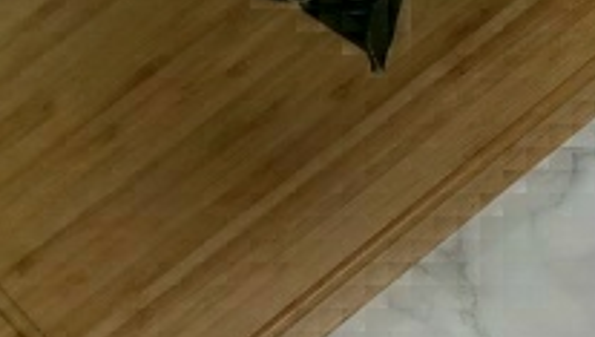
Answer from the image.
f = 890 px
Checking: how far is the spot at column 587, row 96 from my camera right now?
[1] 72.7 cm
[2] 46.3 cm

2

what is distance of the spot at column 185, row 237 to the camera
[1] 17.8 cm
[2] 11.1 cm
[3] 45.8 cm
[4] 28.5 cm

3

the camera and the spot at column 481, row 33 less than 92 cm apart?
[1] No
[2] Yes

2

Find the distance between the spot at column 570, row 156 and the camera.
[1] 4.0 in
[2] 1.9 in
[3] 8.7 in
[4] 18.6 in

4

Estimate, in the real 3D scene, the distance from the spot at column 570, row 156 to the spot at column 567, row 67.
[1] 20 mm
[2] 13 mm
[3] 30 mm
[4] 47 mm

4

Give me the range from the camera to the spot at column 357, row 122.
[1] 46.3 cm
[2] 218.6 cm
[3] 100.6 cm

1

